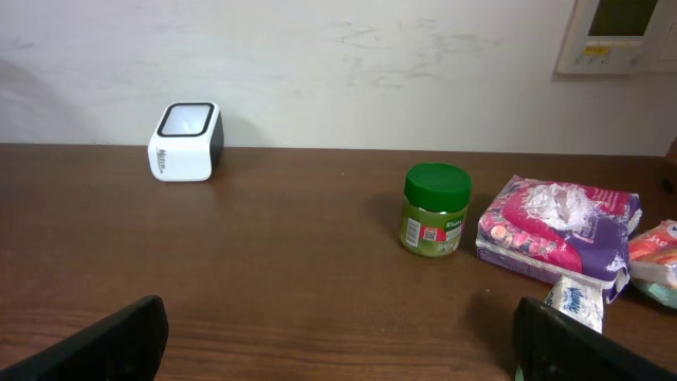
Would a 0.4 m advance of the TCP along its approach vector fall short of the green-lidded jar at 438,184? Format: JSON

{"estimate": false}

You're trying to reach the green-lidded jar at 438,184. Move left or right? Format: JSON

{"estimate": "right"}

